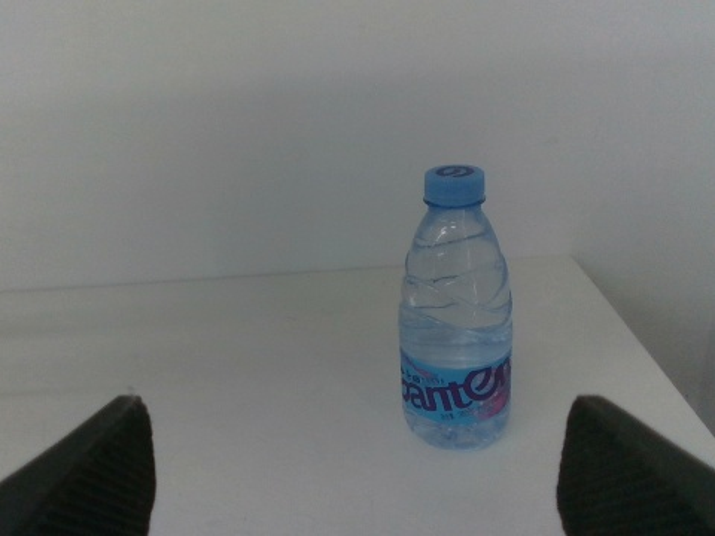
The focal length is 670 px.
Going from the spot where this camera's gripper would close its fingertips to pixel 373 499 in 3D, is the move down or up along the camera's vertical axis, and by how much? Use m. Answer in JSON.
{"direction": "down", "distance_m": 0.098}

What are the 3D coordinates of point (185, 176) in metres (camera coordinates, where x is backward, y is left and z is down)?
(-0.622, 0.160, -0.085)

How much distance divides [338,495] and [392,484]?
3.2 centimetres

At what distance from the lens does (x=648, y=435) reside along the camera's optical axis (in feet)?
0.34

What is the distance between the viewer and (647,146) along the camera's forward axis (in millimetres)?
624

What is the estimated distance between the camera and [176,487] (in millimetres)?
390

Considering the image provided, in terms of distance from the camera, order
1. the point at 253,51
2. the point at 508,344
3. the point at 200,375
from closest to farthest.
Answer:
the point at 508,344, the point at 200,375, the point at 253,51

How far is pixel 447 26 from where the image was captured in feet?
1.88

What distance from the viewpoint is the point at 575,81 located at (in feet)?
1.96

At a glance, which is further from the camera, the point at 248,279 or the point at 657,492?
the point at 248,279

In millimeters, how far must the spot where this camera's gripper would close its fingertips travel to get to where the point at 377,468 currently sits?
298

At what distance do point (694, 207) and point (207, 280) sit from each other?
46.7 cm

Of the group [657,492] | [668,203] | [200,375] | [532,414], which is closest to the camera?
[657,492]

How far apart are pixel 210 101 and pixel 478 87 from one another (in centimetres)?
23.6

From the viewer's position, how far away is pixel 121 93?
587mm

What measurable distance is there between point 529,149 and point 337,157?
0.17 m

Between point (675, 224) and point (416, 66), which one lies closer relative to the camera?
point (416, 66)

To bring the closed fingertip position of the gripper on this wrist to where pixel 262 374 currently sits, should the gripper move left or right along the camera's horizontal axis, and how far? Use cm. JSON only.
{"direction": "left", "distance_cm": 7.1}

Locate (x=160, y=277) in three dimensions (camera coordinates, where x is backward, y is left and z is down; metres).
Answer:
(-0.665, 0.197, 0.010)

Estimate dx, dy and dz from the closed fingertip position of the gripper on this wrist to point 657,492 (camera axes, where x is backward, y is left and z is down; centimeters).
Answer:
(2.9, -3.8, -0.3)

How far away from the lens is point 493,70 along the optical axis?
0.59 metres

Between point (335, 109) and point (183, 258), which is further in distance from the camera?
point (183, 258)

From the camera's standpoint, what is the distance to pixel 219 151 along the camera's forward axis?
0.61 m

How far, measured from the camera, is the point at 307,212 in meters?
0.64

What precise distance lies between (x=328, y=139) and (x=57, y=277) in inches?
12.01

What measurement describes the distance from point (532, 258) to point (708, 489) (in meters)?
0.60

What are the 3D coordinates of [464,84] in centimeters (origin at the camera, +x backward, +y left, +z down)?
(-59.4, -9.2, -16.0)
